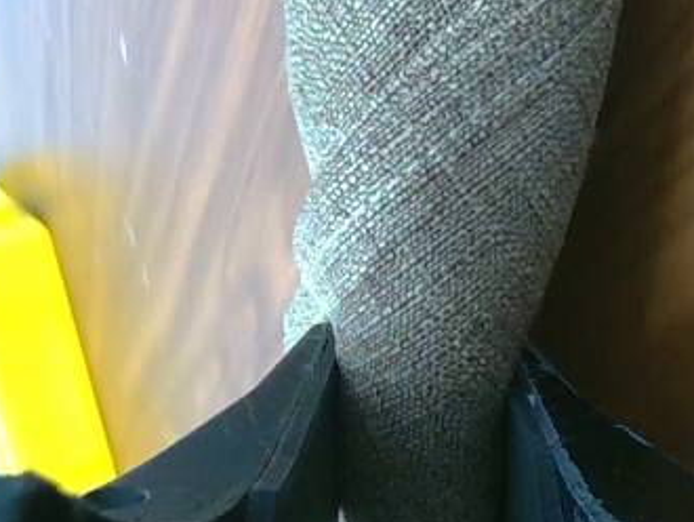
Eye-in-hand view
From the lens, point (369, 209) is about 11 cm away.
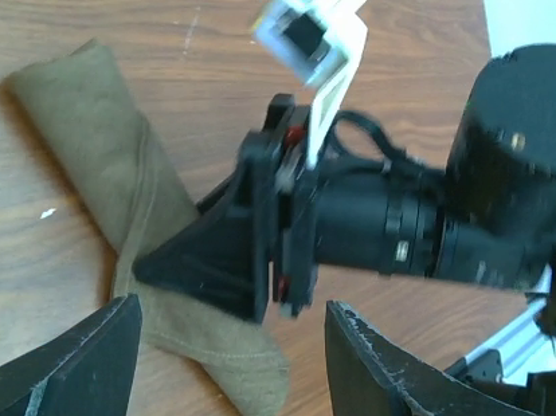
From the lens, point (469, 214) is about 22 cm away.
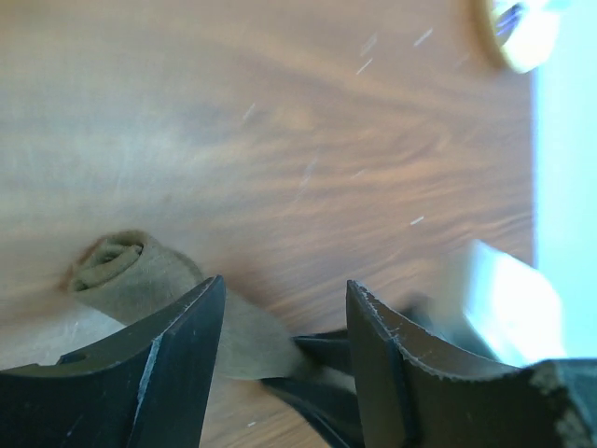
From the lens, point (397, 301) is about 38 cm away.
